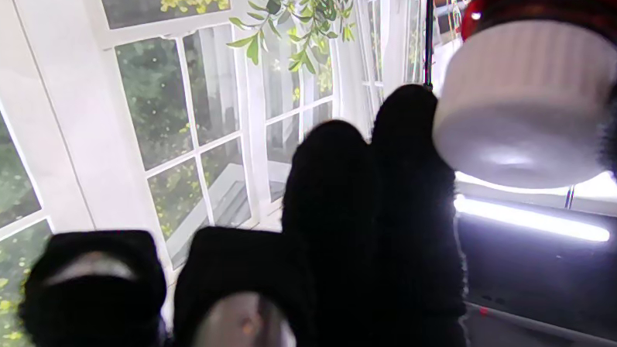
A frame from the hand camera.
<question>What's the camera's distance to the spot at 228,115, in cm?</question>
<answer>67.3</answer>
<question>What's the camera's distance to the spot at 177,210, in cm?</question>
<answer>62.7</answer>
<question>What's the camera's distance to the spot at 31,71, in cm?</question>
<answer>40.5</answer>
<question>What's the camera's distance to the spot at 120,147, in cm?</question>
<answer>51.1</answer>
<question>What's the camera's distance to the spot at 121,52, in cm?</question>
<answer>48.3</answer>
